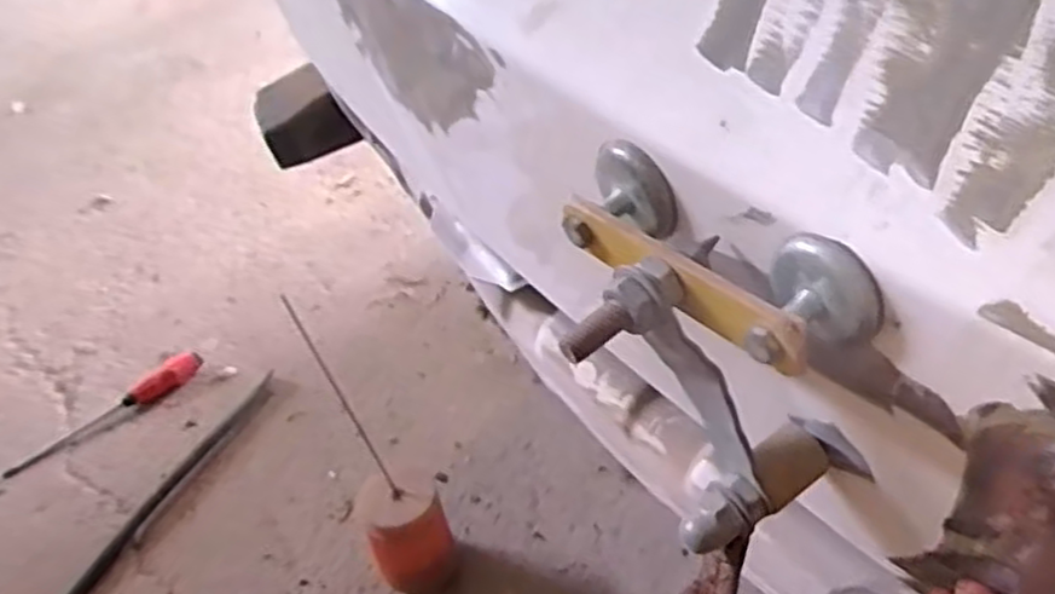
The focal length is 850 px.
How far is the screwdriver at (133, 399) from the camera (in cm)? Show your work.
Edges: (5, 479), (196, 352)
Real span across the view ~ 29.3 cm
Span in pixels = sqrt((196 - 5)**2 + (479 - 352)**2) = 229 px
Distance from the camera = focal length * real span / span in pixels = 850 * 29.3 / 229 = 108.8 cm
